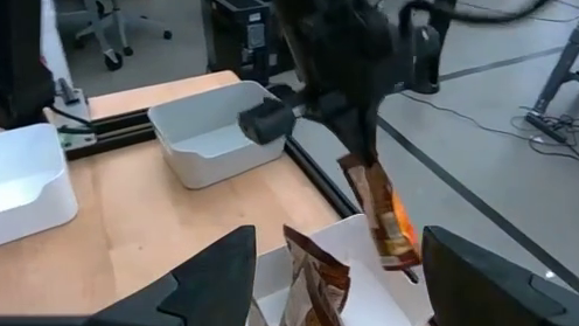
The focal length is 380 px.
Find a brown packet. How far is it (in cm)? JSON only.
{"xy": [392, 233], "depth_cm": 34.6}
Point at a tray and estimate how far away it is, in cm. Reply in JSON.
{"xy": [1, 194], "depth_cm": 54.0}
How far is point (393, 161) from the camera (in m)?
1.993
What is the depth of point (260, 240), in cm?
51.3
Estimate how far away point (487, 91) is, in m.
2.599
